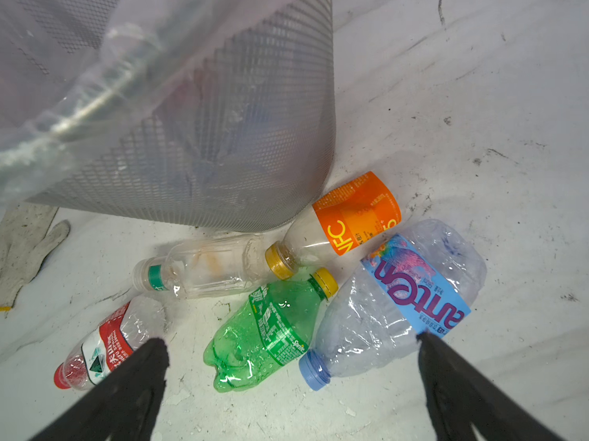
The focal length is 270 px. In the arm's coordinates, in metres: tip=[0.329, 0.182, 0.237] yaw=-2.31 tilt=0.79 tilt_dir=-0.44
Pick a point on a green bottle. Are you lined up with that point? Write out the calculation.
Green bottle: at (263, 338)
Spot straight below the gripper: (338, 303)
Gap right in the image ≈ -0.072 m
Gap up in the image ≈ -0.031 m
Image right, in the arm's axes = (cos(yaw), sin(yaw)) = (cos(-2.31), sin(-2.31)) = (-0.674, -0.739)
Image up, in the arm's axes = (-sin(yaw), cos(yaw)) = (0.739, -0.674)
Move = gap right · image right + gap up · image up = -0.072 · (-0.674, -0.739) + (-0.031) · (0.739, -0.674) = (0.026, 0.074) m
New position = tip + move = (0.329, 0.182) + (0.026, 0.074) = (0.355, 0.256) m
Length of the move = √(0.026² + 0.074²) = 0.078 m
Lined up (within 0.02 m)? 0.078 ≥ 0.02, so no
